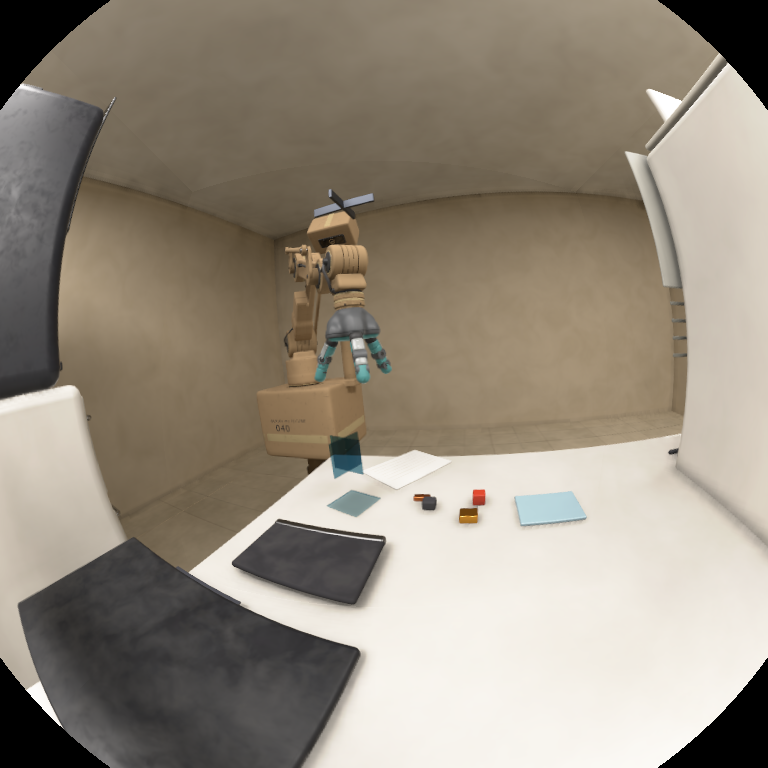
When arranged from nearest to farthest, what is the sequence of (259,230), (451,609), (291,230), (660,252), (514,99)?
(451,609), (660,252), (514,99), (259,230), (291,230)

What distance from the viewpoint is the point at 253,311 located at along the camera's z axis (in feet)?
11.27

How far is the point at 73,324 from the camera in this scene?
1203mm

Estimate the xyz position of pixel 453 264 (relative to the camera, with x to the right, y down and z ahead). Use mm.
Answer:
(841, -1446, 3163)

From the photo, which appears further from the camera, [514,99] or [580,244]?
[580,244]

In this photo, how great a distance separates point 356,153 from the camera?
2.03 meters

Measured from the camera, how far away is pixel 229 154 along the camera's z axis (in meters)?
1.63

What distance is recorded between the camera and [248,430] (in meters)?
3.26

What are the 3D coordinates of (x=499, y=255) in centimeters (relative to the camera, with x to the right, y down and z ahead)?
(138.8, -154.5, 298.4)

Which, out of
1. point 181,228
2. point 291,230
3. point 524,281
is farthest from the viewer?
point 291,230

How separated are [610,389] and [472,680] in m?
3.84

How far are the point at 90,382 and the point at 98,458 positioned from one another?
607 mm

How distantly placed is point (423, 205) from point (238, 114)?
2.51 m

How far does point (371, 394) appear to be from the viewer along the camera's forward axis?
3716 mm

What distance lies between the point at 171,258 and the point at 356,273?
285.5 cm

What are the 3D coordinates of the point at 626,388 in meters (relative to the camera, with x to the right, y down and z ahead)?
(3.124, 0.058, 2.725)

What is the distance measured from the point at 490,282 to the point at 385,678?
11.490 ft

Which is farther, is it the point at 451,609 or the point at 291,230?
the point at 291,230

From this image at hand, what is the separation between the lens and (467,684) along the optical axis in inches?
6.29

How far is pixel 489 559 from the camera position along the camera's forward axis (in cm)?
35.5

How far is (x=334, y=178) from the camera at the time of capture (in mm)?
2431

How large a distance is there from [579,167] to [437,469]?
3.51 meters

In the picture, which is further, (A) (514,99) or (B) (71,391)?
(A) (514,99)
